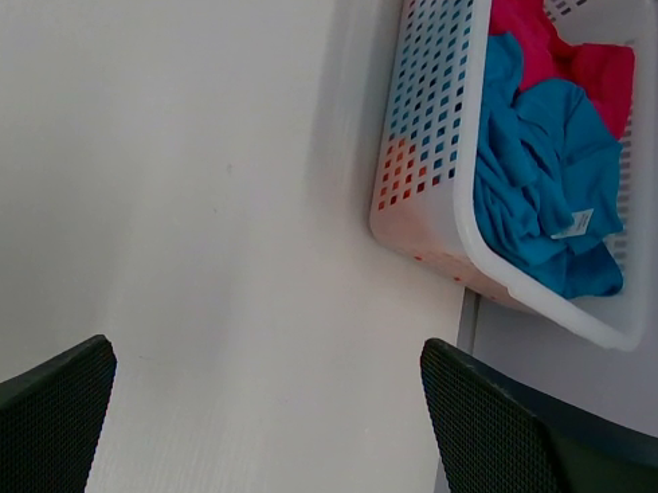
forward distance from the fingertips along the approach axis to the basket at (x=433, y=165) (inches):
6.7
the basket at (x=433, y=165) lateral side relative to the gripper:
right
